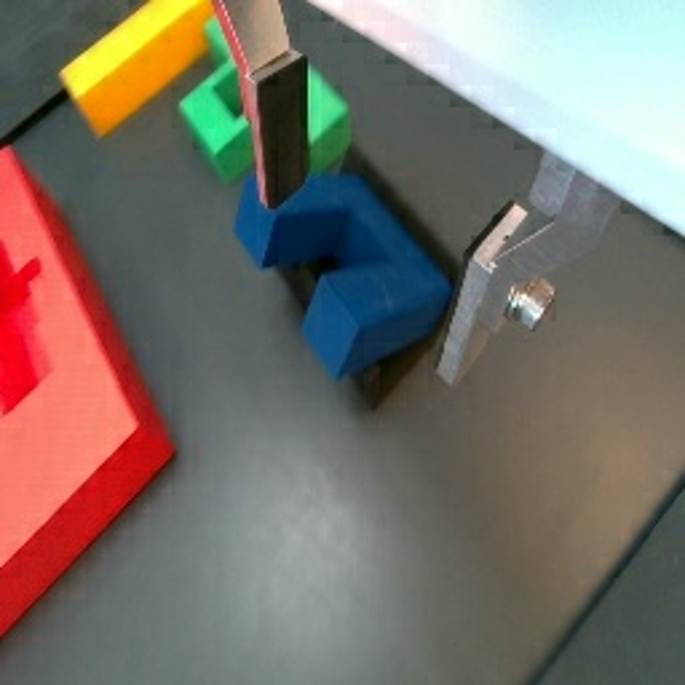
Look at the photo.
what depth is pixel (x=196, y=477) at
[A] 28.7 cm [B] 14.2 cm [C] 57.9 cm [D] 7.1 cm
A
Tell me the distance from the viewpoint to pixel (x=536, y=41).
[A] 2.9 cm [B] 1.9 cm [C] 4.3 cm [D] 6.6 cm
D
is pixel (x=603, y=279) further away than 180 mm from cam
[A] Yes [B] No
A
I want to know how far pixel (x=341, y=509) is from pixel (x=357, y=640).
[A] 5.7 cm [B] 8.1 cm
A
